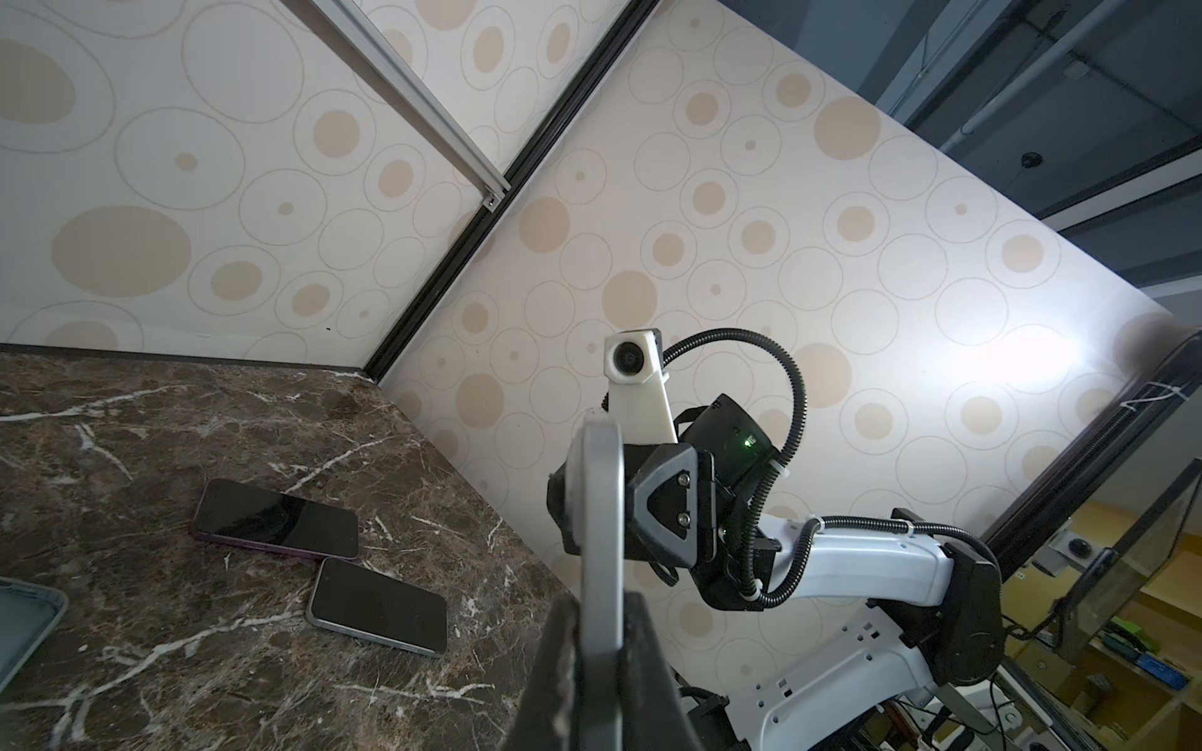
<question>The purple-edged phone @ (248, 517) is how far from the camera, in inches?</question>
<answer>I'd estimate 15.9 inches.</answer>
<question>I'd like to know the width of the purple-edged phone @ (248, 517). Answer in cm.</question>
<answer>I'd estimate 6.3 centimetres.</answer>
